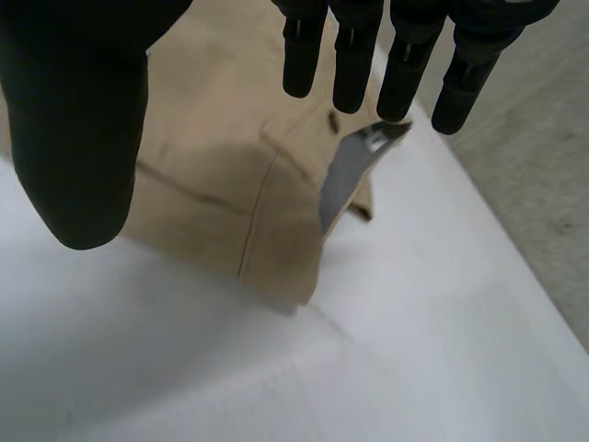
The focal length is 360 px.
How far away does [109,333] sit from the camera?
0.140m

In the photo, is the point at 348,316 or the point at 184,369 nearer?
the point at 184,369

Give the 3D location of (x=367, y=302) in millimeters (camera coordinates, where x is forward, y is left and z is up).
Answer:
(251, -53, -58)

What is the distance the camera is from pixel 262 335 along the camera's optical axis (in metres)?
0.183

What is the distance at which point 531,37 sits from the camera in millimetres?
576

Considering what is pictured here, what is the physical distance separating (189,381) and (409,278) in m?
0.210

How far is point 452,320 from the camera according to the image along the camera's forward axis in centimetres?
30.9

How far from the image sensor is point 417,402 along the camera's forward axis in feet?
0.742

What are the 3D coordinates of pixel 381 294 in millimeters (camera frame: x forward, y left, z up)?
(266, -66, -56)

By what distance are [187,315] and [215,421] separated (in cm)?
4.6

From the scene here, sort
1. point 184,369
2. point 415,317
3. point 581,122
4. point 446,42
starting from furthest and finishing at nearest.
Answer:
point 446,42, point 581,122, point 415,317, point 184,369

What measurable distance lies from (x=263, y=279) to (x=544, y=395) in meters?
0.325

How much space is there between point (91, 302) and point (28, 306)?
0.068 ft

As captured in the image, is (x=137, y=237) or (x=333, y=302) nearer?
(x=137, y=237)

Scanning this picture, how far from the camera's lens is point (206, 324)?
168 millimetres

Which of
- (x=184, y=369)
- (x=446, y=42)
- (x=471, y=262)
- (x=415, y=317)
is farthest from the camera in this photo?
(x=446, y=42)

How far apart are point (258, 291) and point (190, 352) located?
0.171 ft

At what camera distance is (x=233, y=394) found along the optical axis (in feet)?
0.516

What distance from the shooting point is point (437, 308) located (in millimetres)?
305

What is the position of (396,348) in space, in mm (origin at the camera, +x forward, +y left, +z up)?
(242, -70, -87)

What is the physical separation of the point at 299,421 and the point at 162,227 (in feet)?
0.377

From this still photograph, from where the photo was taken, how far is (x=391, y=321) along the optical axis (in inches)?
10.05

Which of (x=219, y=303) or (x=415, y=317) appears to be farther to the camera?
(x=415, y=317)
